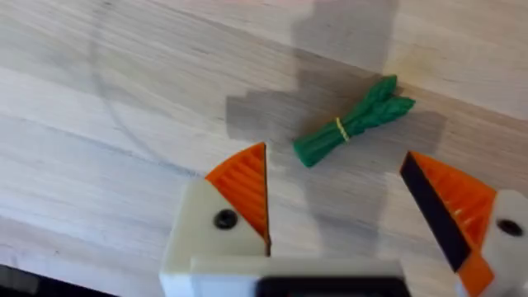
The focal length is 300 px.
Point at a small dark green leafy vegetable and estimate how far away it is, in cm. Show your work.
Position in the image: (353, 121)
Edge pixels: (301, 161), (394, 95)
Size in pixels = √((394 - 301)² + (161 - 95)²) = 114 px
Physical size ≈ 9.3 cm
Depth = focal length · physical size / size in pixels = 300 · 9.3 / 114 = 24.5 cm
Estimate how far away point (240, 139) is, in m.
0.275
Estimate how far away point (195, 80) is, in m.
0.257
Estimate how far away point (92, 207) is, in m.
0.329
